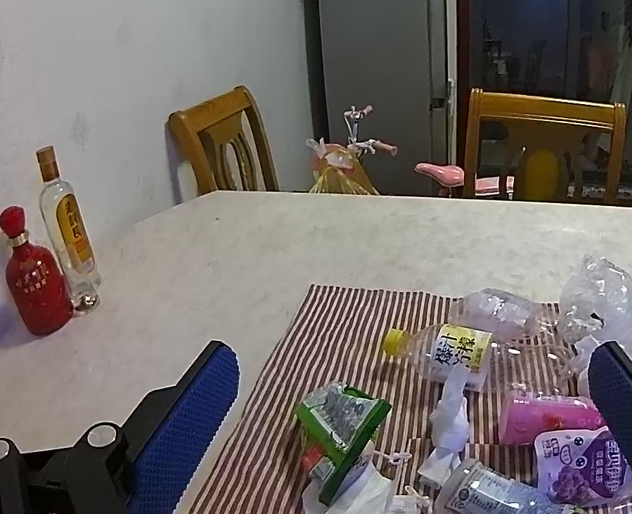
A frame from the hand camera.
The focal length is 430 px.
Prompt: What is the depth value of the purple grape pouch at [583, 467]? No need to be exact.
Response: 11 inches

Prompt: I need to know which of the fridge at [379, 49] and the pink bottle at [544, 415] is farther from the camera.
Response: The fridge

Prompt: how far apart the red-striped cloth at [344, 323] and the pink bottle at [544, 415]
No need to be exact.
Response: 12 inches

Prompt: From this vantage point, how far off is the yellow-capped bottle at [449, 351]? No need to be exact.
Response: 16 inches

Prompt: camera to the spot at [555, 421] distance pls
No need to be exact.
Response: 13 inches

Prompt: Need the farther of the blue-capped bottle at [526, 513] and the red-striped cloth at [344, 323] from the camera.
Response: The red-striped cloth

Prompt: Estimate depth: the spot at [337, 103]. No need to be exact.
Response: 78 inches

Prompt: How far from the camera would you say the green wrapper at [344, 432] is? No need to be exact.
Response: 13 inches

